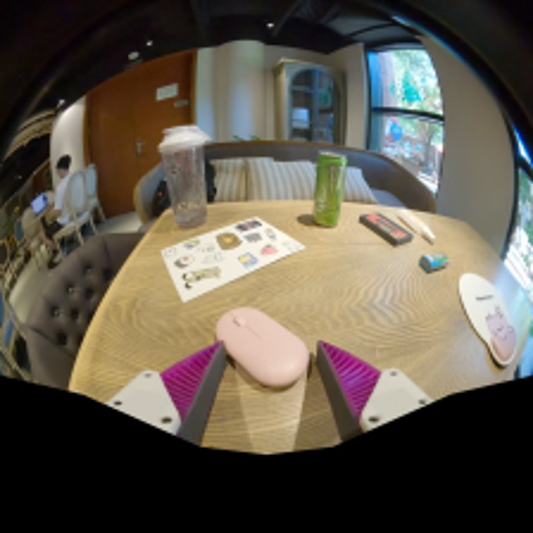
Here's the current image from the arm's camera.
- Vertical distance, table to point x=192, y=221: 16 mm
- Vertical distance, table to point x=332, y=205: 49 mm
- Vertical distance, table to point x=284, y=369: 37 mm
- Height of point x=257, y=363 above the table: 35 mm
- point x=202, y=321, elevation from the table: 0 mm
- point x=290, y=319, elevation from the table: 0 mm
